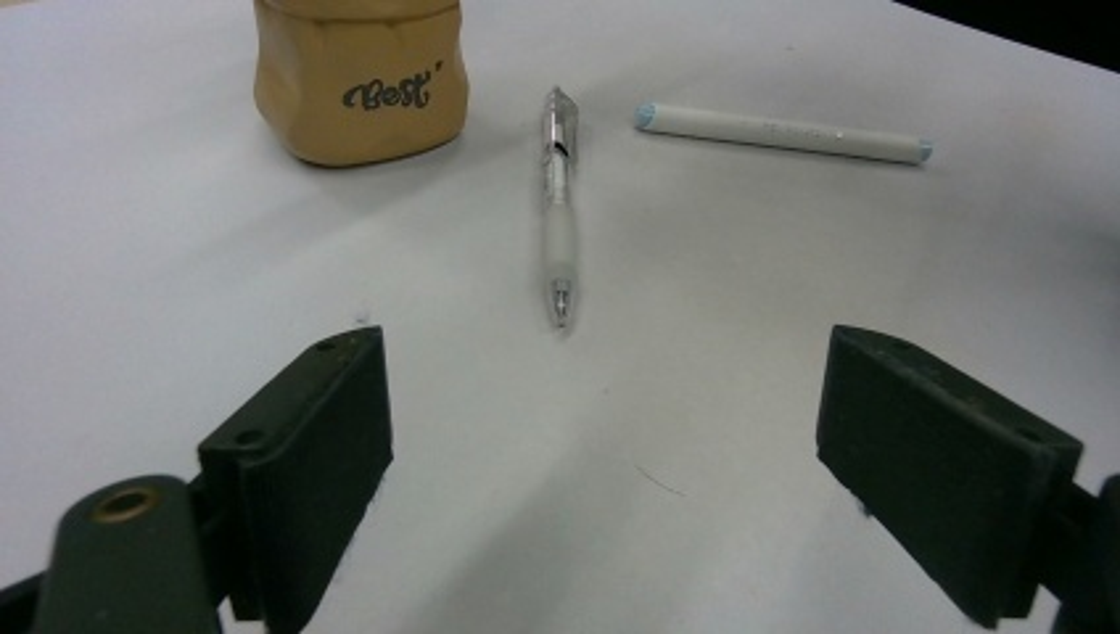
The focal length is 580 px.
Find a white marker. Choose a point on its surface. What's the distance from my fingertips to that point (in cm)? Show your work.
Where the fingertips would meet: at (608, 355), depth ≈ 11.4 cm
White marker: at (777, 130), depth ≈ 27.6 cm
Ahead = object depth − fingertip depth = 27.6 − 11.4 = 16.2 cm
Right of the fingertips ≈ 9.5 cm
Down from the fingertips ≈ -9.8 cm
Straight-line distance = √(ahead² + right² + down²) = √(16.2² + 9.5² + (-9.8)²) = 21.2 cm
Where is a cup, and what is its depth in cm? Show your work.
Location: (360, 80)
Opposite edges: (254, 84), (466, 84)
Apparent span = 466 − 254 = 212 px
True span ≈ 8.0 cm
Depth = focal length × true span / apparent span = 580 × 8.0 / 212 = 21.9 cm
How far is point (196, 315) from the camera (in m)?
0.178
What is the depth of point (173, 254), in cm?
19.4
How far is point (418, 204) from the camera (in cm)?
22.6
